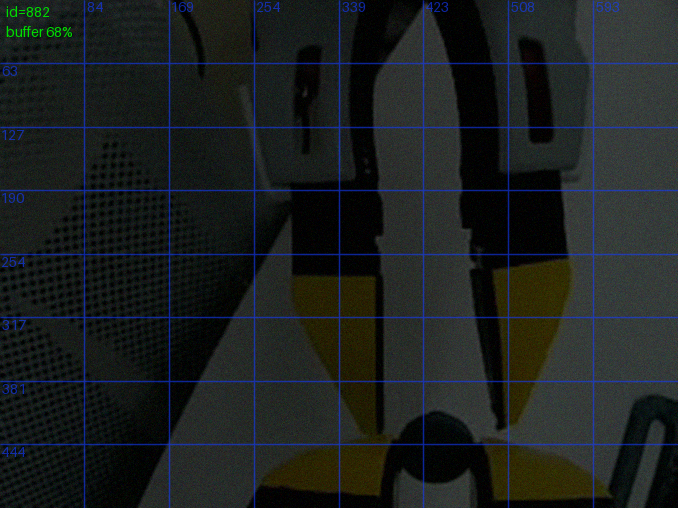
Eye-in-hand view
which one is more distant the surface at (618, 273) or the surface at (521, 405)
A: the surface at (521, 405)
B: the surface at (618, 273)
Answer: B
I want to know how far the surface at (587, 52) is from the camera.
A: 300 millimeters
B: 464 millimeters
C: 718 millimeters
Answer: A
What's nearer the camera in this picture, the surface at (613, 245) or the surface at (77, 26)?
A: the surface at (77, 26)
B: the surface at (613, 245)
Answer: A
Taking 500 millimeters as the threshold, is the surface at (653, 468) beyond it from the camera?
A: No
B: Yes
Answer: A
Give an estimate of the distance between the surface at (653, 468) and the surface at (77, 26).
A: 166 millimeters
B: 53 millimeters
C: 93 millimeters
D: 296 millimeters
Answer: D
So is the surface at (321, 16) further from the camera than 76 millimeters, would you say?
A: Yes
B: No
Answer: A
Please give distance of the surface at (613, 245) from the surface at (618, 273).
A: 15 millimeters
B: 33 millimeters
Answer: A
